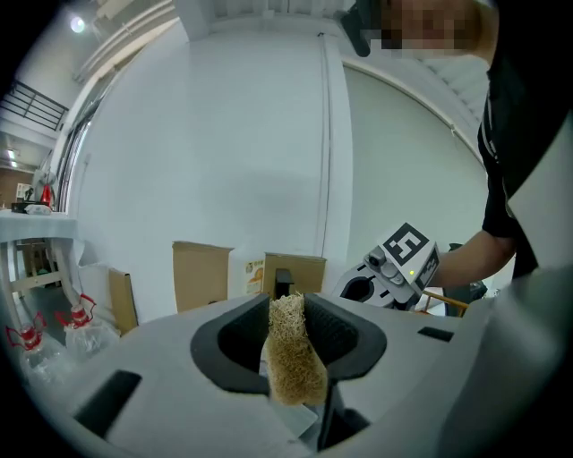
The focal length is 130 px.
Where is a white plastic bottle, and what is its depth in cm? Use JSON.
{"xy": [245, 277], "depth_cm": 34.4}
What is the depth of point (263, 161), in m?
0.505
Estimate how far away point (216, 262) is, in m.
0.463
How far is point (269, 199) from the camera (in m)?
0.504
